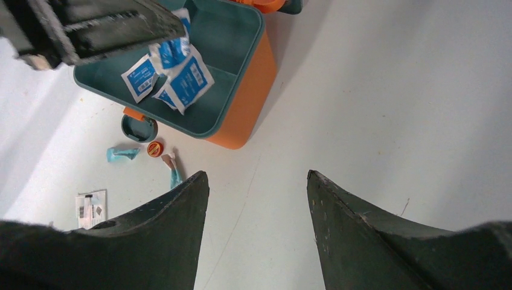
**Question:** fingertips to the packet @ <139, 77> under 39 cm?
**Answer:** Yes

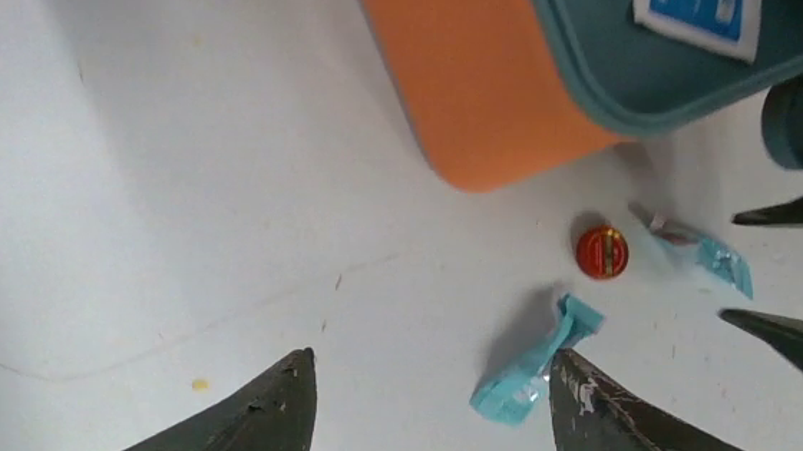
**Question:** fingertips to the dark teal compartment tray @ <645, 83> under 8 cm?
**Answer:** No

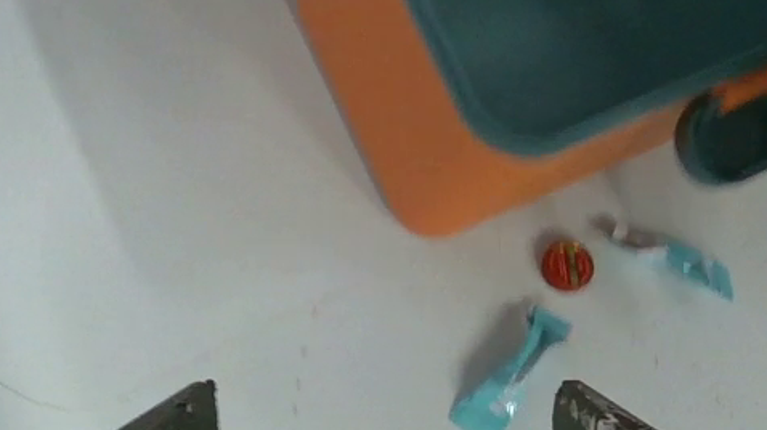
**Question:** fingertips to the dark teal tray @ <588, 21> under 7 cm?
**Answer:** No

